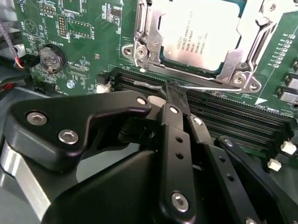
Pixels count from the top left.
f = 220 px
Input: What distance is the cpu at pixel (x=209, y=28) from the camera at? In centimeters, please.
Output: 12.8 cm.
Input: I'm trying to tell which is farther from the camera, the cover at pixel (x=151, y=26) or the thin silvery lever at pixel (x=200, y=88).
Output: The thin silvery lever.
